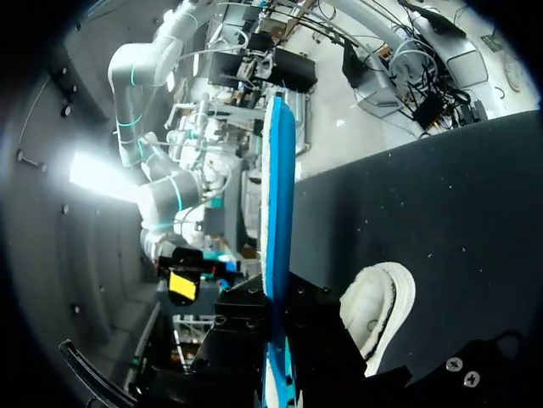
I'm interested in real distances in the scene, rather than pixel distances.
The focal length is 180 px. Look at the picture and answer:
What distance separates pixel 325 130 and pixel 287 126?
5.446 ft

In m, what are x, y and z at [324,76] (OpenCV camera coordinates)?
(0.521, -1.430, 1.490)

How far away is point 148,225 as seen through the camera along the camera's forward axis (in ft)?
1.090

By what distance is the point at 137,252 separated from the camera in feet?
11.825

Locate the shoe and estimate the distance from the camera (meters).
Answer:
[382, 307], 0.146 meters

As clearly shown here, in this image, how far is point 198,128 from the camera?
1.543 meters

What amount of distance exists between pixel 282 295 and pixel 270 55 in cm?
226.5

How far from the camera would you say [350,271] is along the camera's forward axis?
0.846 ft

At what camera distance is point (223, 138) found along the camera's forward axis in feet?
11.753

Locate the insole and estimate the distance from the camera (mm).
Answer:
(276, 213), 72 mm

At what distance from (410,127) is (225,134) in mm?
3570

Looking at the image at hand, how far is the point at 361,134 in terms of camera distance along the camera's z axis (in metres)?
1.087

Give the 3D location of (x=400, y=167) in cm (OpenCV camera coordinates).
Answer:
(16.1, -5.3, 18.6)

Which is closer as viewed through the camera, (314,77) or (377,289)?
(377,289)

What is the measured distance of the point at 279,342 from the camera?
8.0 centimetres

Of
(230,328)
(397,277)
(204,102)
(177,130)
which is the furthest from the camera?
(204,102)

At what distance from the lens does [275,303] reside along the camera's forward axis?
0.259 feet

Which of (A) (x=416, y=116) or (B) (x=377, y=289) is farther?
(A) (x=416, y=116)

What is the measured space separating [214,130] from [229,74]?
6.225 feet
